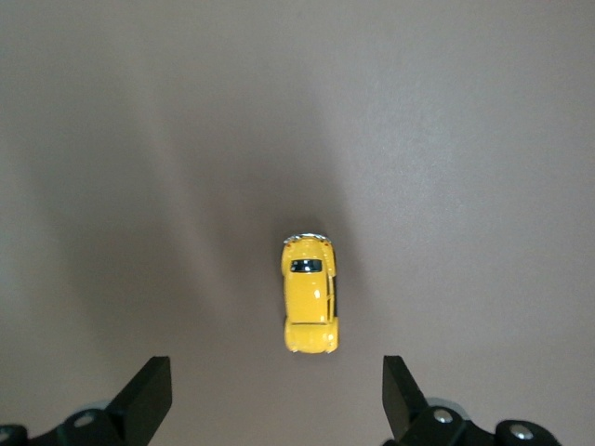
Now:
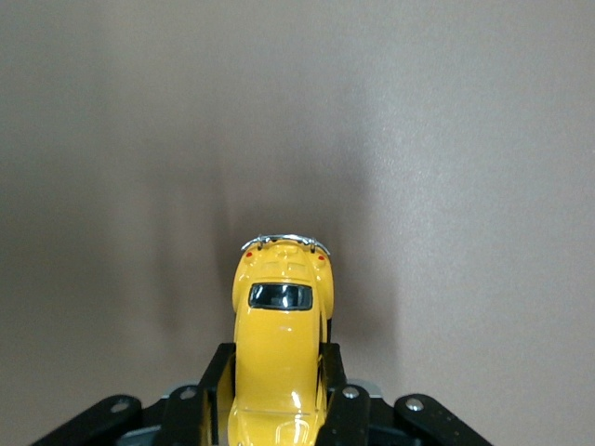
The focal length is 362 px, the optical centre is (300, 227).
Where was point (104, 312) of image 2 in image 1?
[206, 298]
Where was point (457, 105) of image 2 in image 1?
[364, 147]
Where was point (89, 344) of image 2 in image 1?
[202, 317]
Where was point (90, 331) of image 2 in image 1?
[201, 310]
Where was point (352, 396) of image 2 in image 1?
on the gripper
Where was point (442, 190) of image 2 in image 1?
[367, 193]
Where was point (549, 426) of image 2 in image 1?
[457, 304]
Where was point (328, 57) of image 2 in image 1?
[291, 138]
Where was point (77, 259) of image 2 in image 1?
[186, 274]
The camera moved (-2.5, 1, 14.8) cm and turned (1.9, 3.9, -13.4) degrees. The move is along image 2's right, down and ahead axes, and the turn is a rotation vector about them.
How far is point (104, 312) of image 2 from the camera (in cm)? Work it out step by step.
Match in image 1: (206, 298)
Lens distortion: small
Without the rotation = (206, 298) rotated by (-1.9, -3.9, 13.4) degrees = (163, 285)
Shift in x = 163 - 104 = 59 px
Pixels from centre = 163 - 300 = -137 px
Depth = (focal length * move right - pixels from centre * move ahead) / shift = (362 * (-2.5) - (-137) * 14.8) / 59 = (-905 - (-2027.6)) / 59 = 1122.6 / 59 = 19.0 cm
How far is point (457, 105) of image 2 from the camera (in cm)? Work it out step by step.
Match in image 1: (364, 147)
Lens distortion: small
Without the rotation = (364, 147) rotated by (-1.9, -3.9, 13.4) degrees = (354, 174)
Shift in x = 354 - 457 = -103 px
Pixels from centre = 354 - 300 = 54 px
Depth = (focal length * move right - pixels from centre * move ahead) / shift = (362 * (-2.5) - 54 * 14.8) / (-103) = (-905 - 799.2) / (-103) = -1704.2 / (-103) = 16.5 cm
